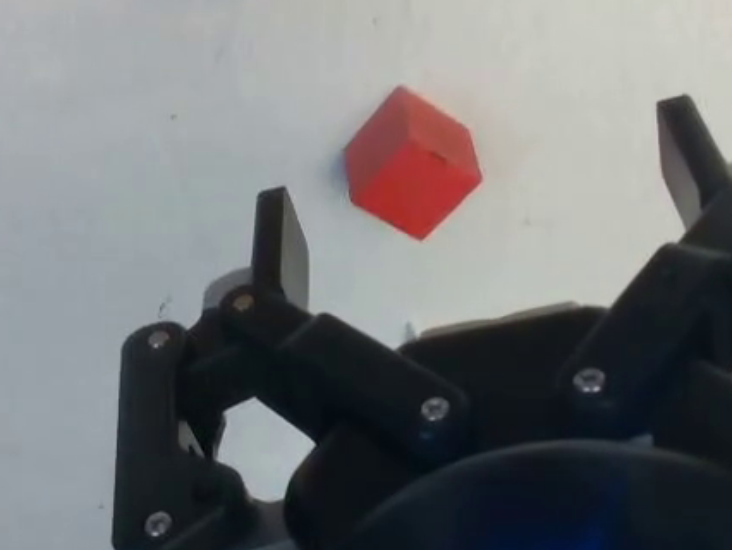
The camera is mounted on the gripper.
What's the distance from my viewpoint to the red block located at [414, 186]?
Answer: 539 mm
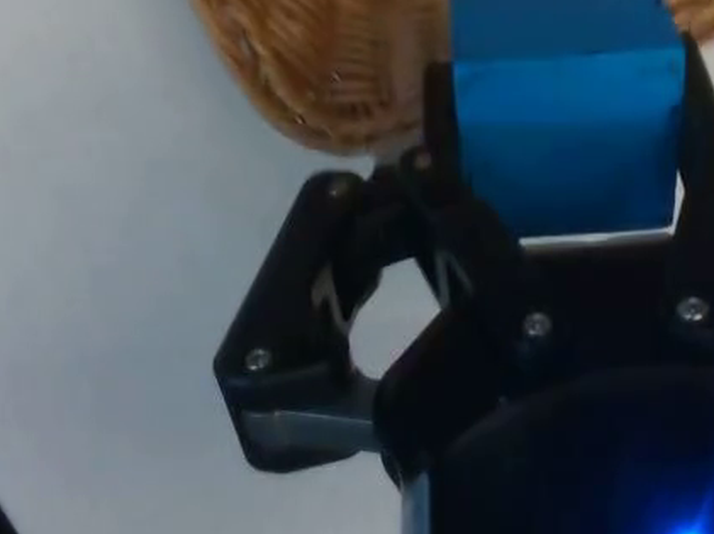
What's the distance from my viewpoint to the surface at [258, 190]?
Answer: 416 mm
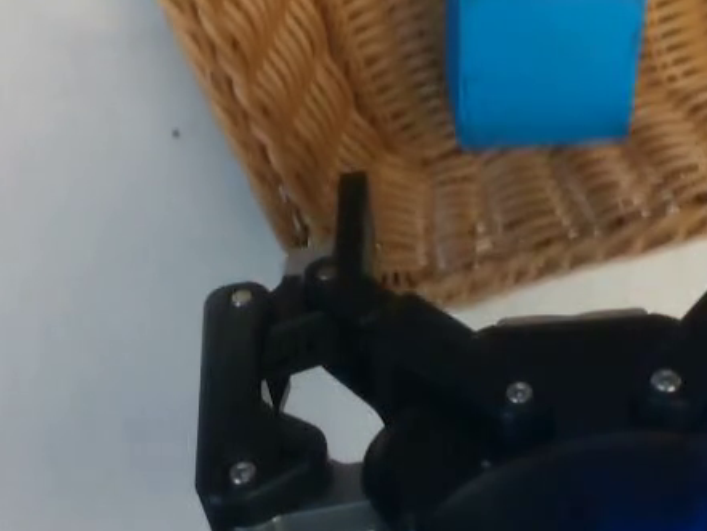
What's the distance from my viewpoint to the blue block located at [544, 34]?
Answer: 266 mm
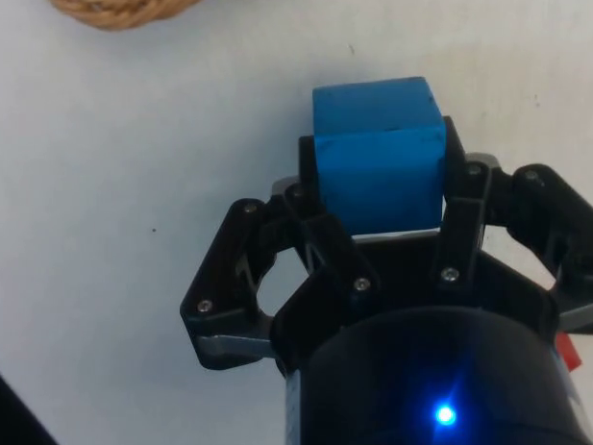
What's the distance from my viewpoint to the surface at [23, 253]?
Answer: 392 mm
